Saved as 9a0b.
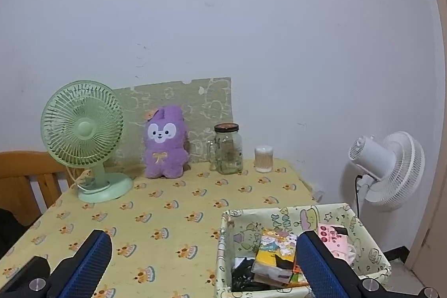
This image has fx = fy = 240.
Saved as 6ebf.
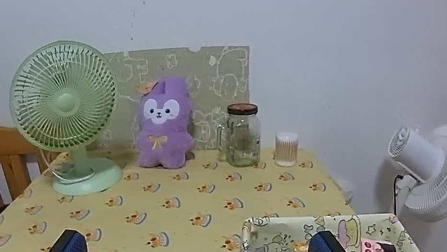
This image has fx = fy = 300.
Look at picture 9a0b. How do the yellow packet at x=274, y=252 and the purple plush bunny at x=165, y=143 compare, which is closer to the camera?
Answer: the yellow packet
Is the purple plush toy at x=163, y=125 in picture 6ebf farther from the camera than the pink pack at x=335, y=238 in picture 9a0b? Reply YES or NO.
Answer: YES
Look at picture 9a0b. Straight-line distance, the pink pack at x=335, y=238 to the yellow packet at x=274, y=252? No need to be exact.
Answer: 8 cm
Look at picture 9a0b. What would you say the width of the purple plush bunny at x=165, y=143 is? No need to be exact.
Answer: 13 cm
